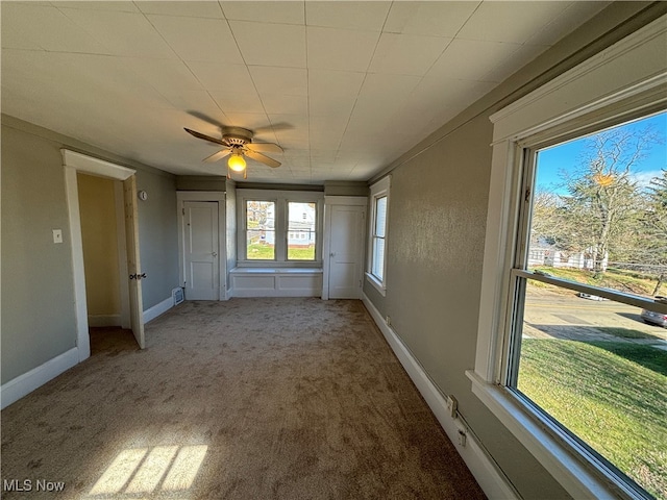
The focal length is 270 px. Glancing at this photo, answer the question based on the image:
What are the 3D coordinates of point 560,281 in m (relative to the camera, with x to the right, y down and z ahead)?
(1.00, 0.14, 1.17)

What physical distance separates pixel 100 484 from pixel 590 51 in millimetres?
3106

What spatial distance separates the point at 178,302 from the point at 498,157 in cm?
517

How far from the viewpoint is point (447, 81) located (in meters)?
1.42

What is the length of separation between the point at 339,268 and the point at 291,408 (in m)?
3.27

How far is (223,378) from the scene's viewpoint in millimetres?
2561

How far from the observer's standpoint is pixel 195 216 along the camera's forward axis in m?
4.83

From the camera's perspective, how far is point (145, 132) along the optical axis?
2402 millimetres

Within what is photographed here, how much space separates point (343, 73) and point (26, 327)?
320 centimetres

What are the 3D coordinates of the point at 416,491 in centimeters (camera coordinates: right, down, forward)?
(47, 136, 150)

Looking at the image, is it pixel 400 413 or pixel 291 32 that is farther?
pixel 400 413

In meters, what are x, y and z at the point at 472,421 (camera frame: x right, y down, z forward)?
(0.86, 1.06, 1.64)

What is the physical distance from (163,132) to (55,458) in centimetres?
247

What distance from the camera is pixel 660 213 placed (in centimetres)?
85

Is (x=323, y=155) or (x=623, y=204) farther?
(x=323, y=155)

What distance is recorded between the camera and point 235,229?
5.49 metres

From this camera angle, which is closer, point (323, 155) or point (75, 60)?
point (75, 60)

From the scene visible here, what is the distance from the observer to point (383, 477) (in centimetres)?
158

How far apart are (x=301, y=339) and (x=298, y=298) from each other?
185 cm

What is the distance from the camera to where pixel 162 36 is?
3.66 ft

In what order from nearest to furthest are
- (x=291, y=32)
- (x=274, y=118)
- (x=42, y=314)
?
(x=291, y=32)
(x=274, y=118)
(x=42, y=314)

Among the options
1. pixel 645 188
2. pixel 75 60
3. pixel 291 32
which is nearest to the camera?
pixel 645 188

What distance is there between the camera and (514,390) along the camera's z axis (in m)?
1.42
